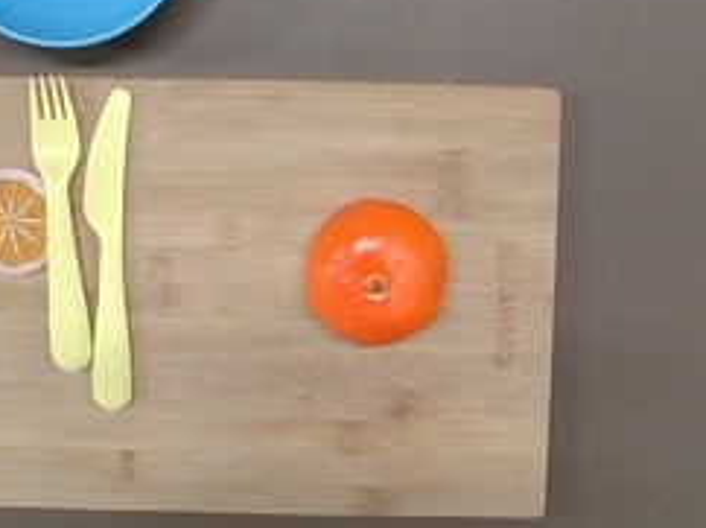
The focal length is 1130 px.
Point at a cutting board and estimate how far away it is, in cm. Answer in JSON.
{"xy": [252, 301], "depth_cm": 61.1}
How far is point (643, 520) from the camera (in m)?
0.64
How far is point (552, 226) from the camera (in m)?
0.61
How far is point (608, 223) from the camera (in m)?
0.62
